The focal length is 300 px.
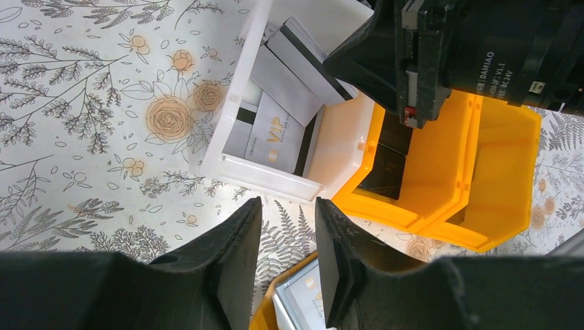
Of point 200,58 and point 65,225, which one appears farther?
point 200,58

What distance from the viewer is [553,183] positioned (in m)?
0.498

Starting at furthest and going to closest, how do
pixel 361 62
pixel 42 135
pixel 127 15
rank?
pixel 127 15
pixel 42 135
pixel 361 62

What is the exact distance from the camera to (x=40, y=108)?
22.8cm

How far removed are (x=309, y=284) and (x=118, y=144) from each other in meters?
0.220

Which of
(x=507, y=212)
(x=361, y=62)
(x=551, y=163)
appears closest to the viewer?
(x=361, y=62)

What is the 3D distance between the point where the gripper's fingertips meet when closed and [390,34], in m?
0.112

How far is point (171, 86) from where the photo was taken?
267 mm

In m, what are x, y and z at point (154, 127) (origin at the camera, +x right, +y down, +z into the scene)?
(-0.122, -0.036, 0.260)

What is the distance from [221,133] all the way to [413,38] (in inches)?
5.37

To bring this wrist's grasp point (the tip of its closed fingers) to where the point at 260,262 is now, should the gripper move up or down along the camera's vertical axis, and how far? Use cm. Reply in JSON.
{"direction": "down", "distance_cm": 7.5}

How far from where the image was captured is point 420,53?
0.464 feet

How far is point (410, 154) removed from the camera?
353mm

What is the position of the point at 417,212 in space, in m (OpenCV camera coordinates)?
(0.134, 0.048, 0.319)

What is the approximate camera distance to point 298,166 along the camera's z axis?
303 mm

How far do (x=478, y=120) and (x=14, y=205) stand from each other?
417 mm

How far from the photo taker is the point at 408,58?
158mm

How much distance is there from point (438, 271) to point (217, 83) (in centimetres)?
28.1

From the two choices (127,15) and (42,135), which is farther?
(127,15)

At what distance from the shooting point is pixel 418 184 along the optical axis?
330mm

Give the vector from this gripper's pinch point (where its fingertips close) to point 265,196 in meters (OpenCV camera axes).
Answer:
(-0.026, 0.009, 0.148)

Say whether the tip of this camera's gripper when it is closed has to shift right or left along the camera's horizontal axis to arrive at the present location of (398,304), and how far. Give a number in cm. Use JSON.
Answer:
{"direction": "right", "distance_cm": 1.8}

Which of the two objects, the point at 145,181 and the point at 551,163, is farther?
the point at 551,163

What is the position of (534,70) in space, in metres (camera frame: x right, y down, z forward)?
(0.105, -0.043, 0.128)

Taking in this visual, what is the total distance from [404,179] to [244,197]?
18.9cm

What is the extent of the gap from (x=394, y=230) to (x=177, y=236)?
9.74 inches

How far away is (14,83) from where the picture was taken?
0.223 m
